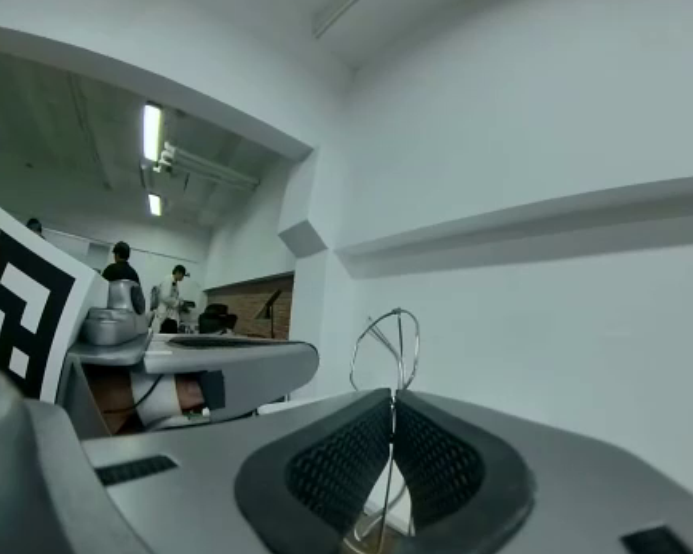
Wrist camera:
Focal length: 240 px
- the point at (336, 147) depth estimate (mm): 1445
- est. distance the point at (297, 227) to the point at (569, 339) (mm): 1390
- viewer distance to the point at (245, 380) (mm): 121
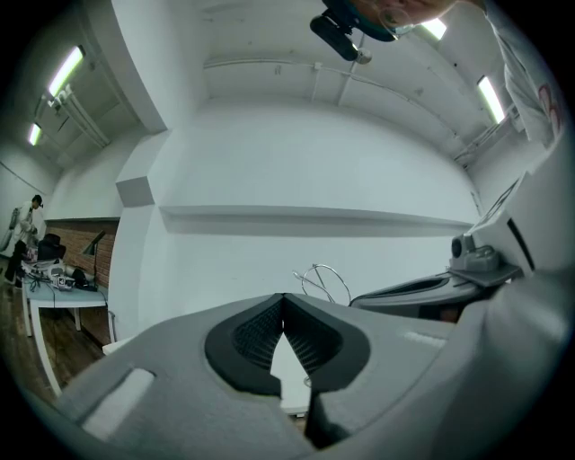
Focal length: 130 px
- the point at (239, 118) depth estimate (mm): 1081
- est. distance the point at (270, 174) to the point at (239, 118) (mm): 840
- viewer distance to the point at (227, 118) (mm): 1076
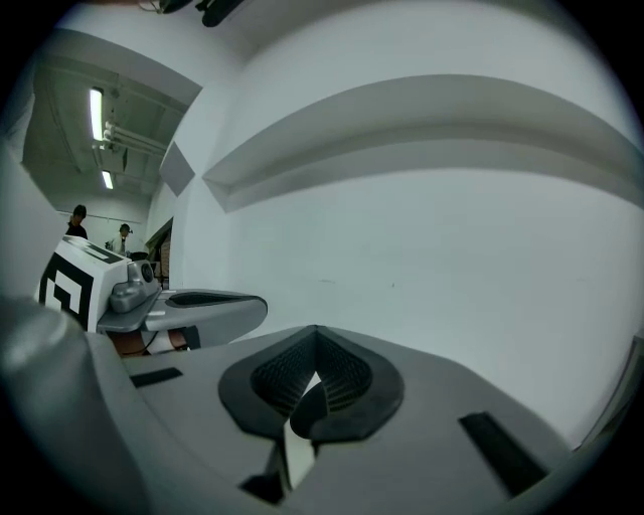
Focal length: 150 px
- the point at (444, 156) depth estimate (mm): 283
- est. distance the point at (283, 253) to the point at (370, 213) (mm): 301
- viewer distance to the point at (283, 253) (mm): 498
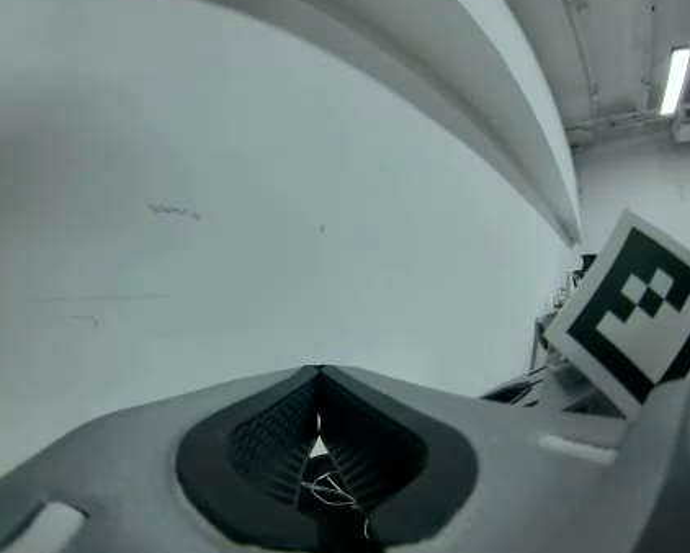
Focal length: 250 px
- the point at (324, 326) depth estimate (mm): 326
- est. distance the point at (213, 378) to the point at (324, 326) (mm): 150
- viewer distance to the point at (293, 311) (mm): 295
